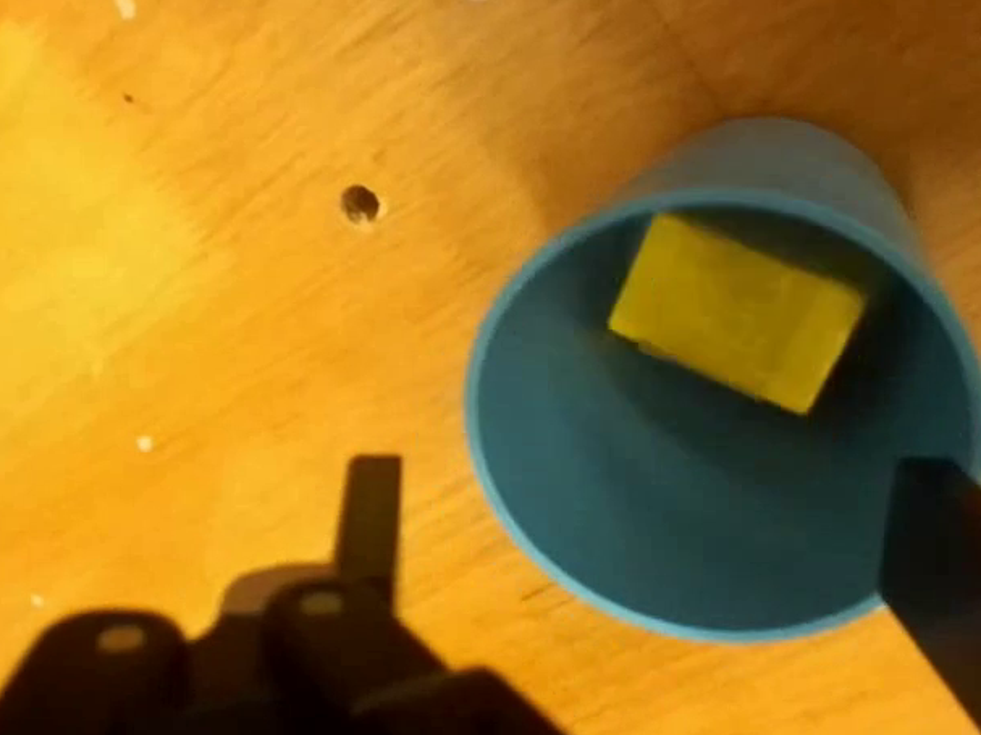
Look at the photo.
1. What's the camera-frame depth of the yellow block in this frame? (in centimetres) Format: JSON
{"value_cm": 19.4}
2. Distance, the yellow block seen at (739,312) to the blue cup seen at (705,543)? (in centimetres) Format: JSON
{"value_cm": 3.9}
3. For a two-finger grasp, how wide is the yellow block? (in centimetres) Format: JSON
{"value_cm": 2.3}
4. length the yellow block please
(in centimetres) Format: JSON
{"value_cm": 3.7}
